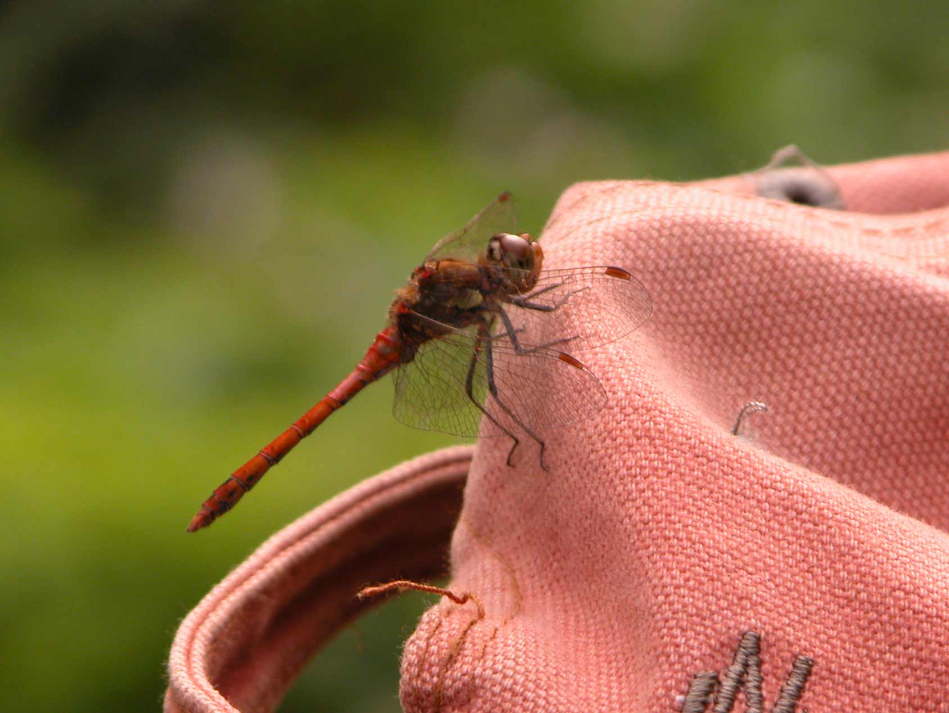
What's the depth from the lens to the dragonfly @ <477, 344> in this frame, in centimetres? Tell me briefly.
The scene depth at the dragonfly @ <477, 344> is 11.9 cm.
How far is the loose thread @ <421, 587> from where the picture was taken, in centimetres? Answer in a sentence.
In camera coordinates, the loose thread @ <421, 587> has a depth of 9.6 cm.
